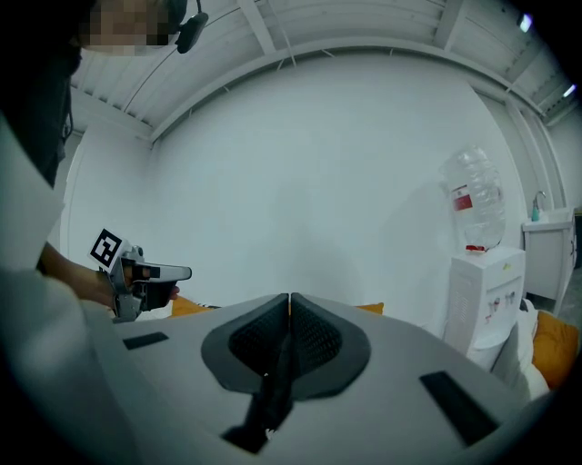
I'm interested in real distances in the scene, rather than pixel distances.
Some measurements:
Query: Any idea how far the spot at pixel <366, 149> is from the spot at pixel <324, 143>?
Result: Roughly 25.4 centimetres.
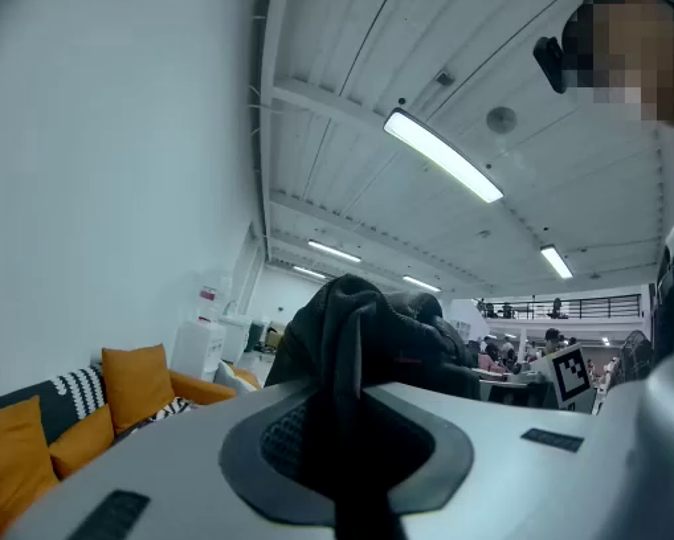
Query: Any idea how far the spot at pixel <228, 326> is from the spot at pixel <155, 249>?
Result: Roughly 199.4 centimetres.
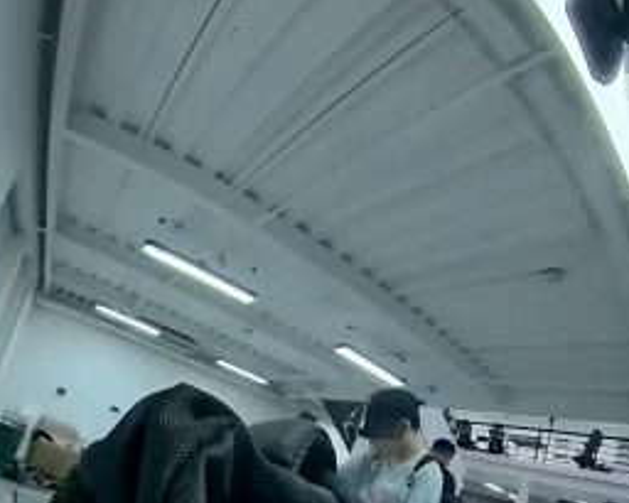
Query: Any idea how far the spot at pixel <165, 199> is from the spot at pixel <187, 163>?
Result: Roughly 58.4 centimetres.
